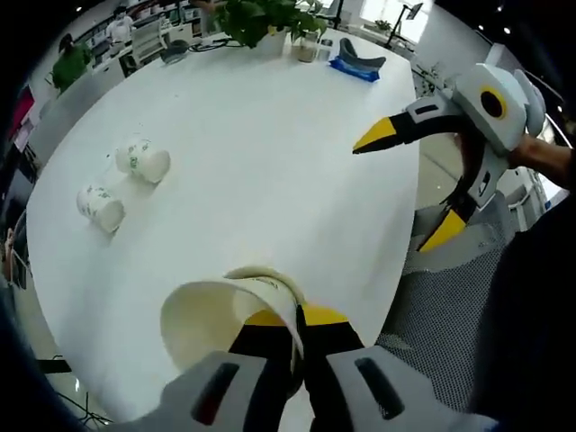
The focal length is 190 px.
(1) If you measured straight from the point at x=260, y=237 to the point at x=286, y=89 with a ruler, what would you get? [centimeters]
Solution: 37.3
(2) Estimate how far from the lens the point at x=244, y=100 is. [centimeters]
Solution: 36.0
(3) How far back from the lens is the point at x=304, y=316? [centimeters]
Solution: 8.9
